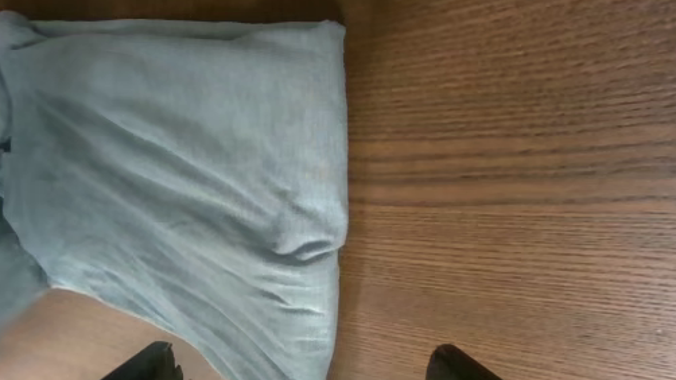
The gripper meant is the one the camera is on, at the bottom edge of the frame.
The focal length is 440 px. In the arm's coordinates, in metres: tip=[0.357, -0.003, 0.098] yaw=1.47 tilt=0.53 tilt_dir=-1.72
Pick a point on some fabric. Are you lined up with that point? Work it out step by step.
Fabric: at (112, 154)
Where the gripper would land: (435, 200)
Error right in the picture ≈ -0.182 m
Error up in the picture ≈ -0.003 m
Picture right, in the arm's axes = (cos(yaw), sin(yaw)) = (cos(1.47), sin(1.47)) = (0.101, 0.995)
Picture up, in the arm's axes = (-sin(yaw), cos(yaw)) = (-0.995, 0.101)
Move = error right × picture right + error up × picture up = -0.182 × (0.101, 0.995) + (-0.003) × (-0.995, 0.101) = (-0.015, -0.181) m
Goal = tip + move = (0.357, -0.003) + (-0.015, -0.181) = (0.342, -0.184) m
Length of the move = √((-0.015)² + (-0.181)²) = 0.182 m
Lined up (within 0.02 m)? 0.182 ≥ 0.02, so no
